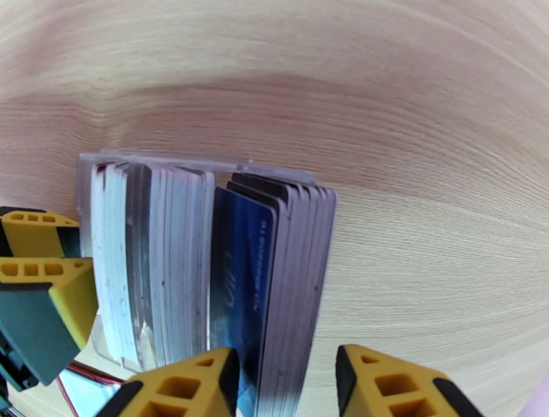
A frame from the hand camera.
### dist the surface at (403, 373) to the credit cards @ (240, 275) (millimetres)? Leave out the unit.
58

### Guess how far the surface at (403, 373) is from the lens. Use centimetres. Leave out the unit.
6.6

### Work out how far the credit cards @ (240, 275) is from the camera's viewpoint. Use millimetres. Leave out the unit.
88

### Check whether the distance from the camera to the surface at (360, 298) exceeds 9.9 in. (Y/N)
N

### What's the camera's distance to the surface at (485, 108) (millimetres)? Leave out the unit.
148

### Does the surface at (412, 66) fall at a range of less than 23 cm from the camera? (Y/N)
Y

